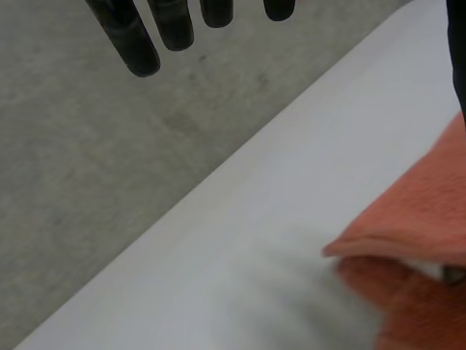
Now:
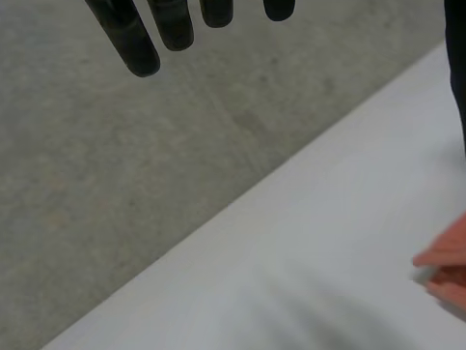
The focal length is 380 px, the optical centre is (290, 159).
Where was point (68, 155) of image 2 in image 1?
out of view
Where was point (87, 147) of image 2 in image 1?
out of view
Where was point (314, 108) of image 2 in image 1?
[249, 104]
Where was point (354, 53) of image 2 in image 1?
[286, 45]
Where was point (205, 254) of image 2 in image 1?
[139, 267]
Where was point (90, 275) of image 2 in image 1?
[14, 304]
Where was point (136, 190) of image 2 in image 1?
[61, 207]
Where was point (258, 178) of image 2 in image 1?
[196, 181]
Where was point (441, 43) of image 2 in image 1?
[373, 30]
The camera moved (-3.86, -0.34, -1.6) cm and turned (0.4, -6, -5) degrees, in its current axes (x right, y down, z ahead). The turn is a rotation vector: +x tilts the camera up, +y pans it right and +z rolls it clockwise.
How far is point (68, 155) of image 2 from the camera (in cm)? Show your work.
In image 1: out of view, so can't triangulate
Depth by eye ≈ 56.9 cm
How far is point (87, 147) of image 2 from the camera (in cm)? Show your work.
In image 1: out of view, so can't triangulate
Depth by eye ≈ 57.9 cm
